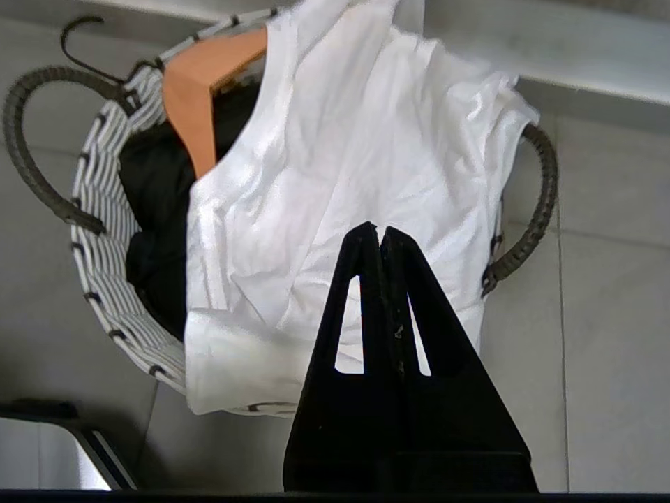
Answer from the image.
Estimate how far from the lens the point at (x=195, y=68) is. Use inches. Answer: 15.2in
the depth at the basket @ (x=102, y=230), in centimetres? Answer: 38.1cm
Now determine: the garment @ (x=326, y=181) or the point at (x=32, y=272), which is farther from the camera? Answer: the point at (x=32, y=272)
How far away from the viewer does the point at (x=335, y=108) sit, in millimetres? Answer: 389mm
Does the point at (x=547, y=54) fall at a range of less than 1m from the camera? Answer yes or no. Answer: yes
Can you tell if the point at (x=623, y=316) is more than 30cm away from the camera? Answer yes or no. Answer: yes
